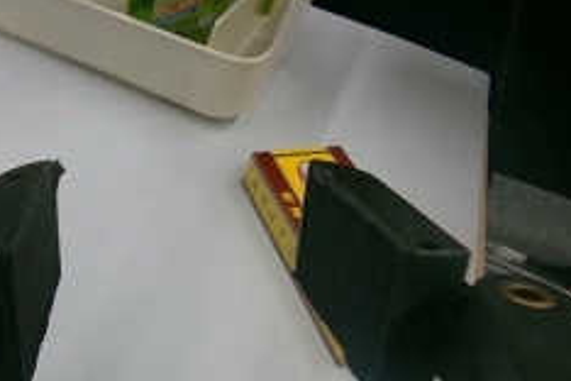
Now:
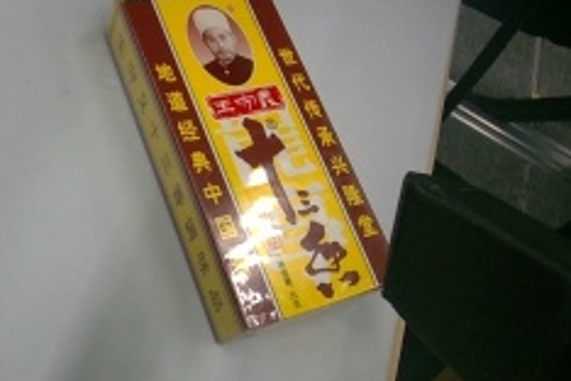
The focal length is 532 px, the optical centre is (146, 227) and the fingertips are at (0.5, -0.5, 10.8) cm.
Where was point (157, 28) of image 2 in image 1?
[279, 172]
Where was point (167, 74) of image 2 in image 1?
[288, 197]
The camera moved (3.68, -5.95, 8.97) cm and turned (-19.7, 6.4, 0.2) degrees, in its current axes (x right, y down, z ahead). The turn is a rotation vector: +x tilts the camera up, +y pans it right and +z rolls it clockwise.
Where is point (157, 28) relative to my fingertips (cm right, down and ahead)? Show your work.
Match in image 1: (279, 172)
Lens distortion: small
With the camera's turn undone = (279, 172) rotated by (19.7, -6.4, -0.2) degrees = (226, -25)
Disparity in x = 226 − 157 = 69 px
Pixels from centre = 226 − 146 = 80 px
Depth = (focal length × move right − pixels from centre × move ahead) / disparity = (532 × 3.68 − 80 × 8.97) / 69 = (1957.76 − 717.6) / 69 = 1240.16 / 69 = 18.0 cm
Right of the camera = (x − centre x) × depth / focal length = (157 − 146) × 18.0 / 532 = 0.4 cm
Down from the camera = (y − centre y) × depth / focal length = (28 − 227) × 18.0 / 532 = -6.7 cm
From the fingertips = (right, down, depth) − fingertips = (0.4, -6.7, 18.0) − (0.5, -0.5, 10.8) = (-0.1, -6.2, 7.2) cm
Between the fingers? no
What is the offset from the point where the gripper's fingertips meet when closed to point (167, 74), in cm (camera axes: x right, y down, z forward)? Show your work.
Match in image 1: (288, 197)
Lens distortion: small
With the camera's turn undone = (288, 197) rotated by (19.7, -6.4, -0.2) degrees = (234, 5)
Disparity in y = 5 − 74 = -69 px
Pixels from centre = 5 − 227 = -222 px
Depth = (focal length × move down − pixels from centre × move ahead) / disparity = (532 × (-5.95) − (-222) × 8.97) / (-69) = (-3165.4 − (-1991.34)) / (-69) = -1174.06 / (-69) = 17.0 cm
Right of the camera = (x − centre x) × depth / focal length = (167 − 146) × 17.0 / 532 = 0.7 cm
Down from the camera = (y − centre y) × depth / focal length = (74 − 227) × 17.0 / 532 = -4.9 cm
From the fingertips = (right, down, depth) − fingertips = (0.7, -4.9, 17.0) − (0.5, -0.5, 10.8) = (0.2, -4.4, 6.2) cm
Between the fingers? no
